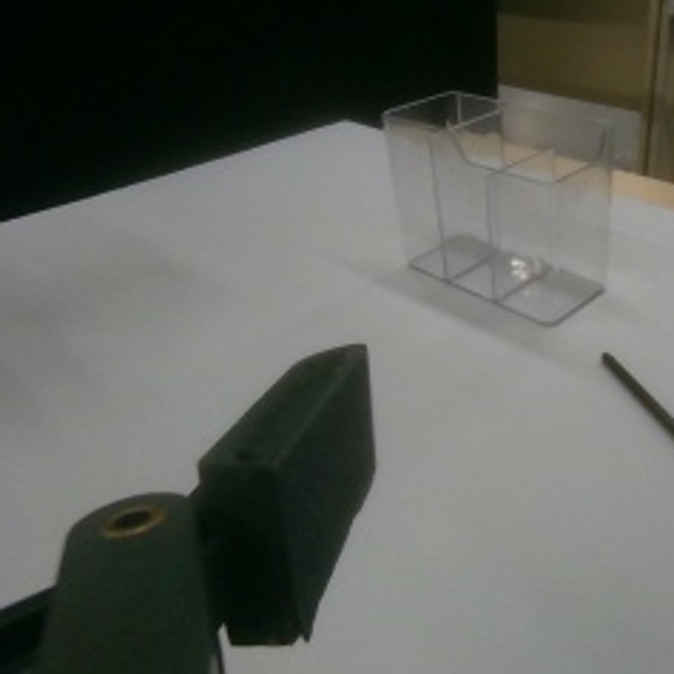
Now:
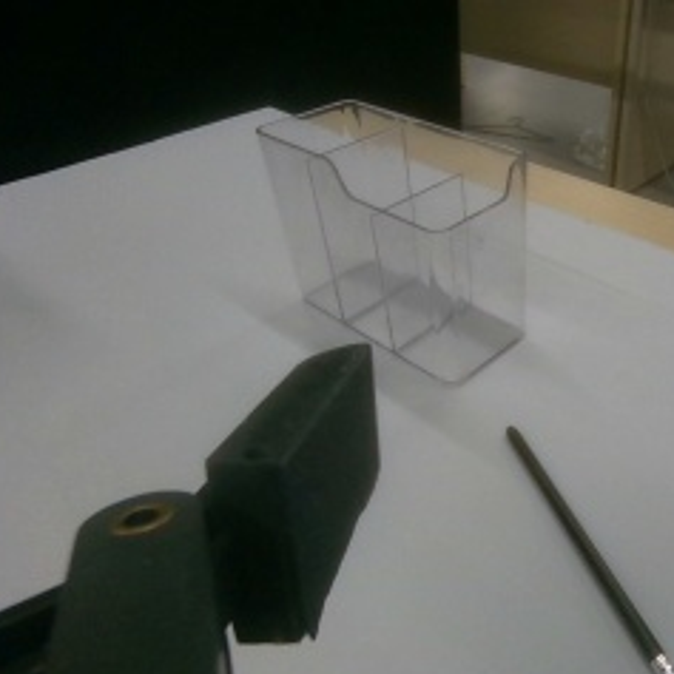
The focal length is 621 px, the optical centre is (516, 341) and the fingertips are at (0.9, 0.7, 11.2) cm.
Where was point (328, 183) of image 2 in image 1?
[448, 152]
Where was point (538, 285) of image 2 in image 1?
[614, 250]
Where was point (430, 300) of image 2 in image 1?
[523, 260]
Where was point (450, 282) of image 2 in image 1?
[542, 244]
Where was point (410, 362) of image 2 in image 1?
[510, 309]
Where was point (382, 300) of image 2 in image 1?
[480, 262]
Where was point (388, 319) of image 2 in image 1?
[489, 276]
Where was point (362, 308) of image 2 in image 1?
[463, 269]
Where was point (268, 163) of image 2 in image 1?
[390, 144]
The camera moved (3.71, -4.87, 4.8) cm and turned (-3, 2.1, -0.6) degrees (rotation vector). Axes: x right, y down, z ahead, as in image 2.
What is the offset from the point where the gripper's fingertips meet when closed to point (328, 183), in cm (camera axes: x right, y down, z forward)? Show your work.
Same point in image 1: (448, 152)
Lens distortion: small
Corrected for the turn = (448, 152) rotated by (3, -2.1, 0.6) degrees = (426, 114)
Shift in x = 426 − 328 = 98 px
Pixels from centre = 426 − 516 = -90 px
Depth = (focal length × move right − pixels from centre × move ahead) / shift = (621 × 3.71 − (-90) × 4.8) / 98 = (2303.91 − (-432)) / 98 = 2735.91 / 98 = 27.9 cm
Right of the camera = (x − centre x) × depth / focal length = (328 − 516) × 27.9 / 621 = -8.4 cm
Down from the camera = (y − centre y) × depth / focal length = (183 − 341) × 27.9 / 621 = -7.1 cm
From the fingertips = (right, down, depth) − fingertips = (-8.4, -7.1, 27.9) − (0.9, 0.7, 11.2) = (-9.3, -7.8, 16.7) cm
Between the fingers? no
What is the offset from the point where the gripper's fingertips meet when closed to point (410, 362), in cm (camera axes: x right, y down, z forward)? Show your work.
Same point in image 1: (510, 309)
Lens distortion: small
Corrected for the turn = (510, 309) rotated by (3, -2.1, 0.6) degrees = (488, 276)
Shift in y = 276 − 362 = -86 px
Pixels from centre = 276 − 341 = -65 px
Depth = (focal length × move down − pixels from centre × move ahead) / shift = (621 × (-4.87) − (-65) × 4.8) / (-86) = (-3024.27 − (-312)) / (-86) = -2712.27 / (-86) = 31.5 cm
Right of the camera = (x − centre x) × depth / focal length = (410 − 516) × 31.5 / 621 = -5.4 cm
Down from the camera = (y − centre y) × depth / focal length = (362 − 341) × 31.5 / 621 = 1.1 cm
From the fingertips = (right, down, depth) − fingertips = (-5.4, 1.1, 31.5) − (0.9, 0.7, 11.2) = (-6.3, 0.4, 20.3) cm
Between the fingers? no
